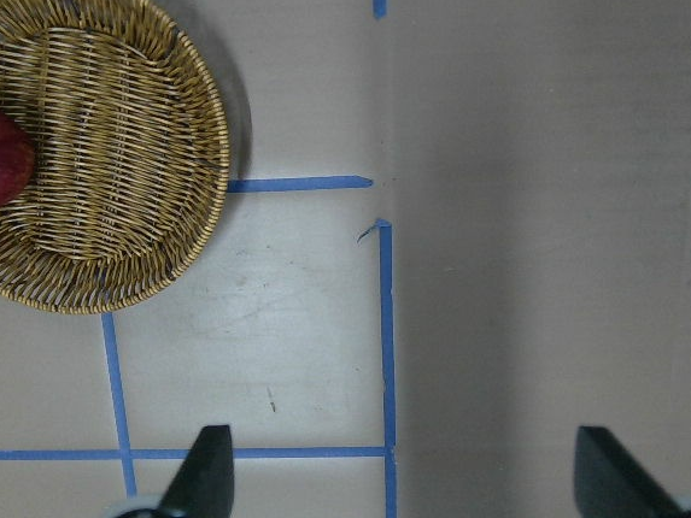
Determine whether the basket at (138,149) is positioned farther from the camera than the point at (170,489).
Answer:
yes
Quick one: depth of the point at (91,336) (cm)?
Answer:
47.7
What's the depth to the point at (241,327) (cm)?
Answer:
46.9
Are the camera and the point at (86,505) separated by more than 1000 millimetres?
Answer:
no
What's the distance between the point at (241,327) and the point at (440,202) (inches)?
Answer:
7.6
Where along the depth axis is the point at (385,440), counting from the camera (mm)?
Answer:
486
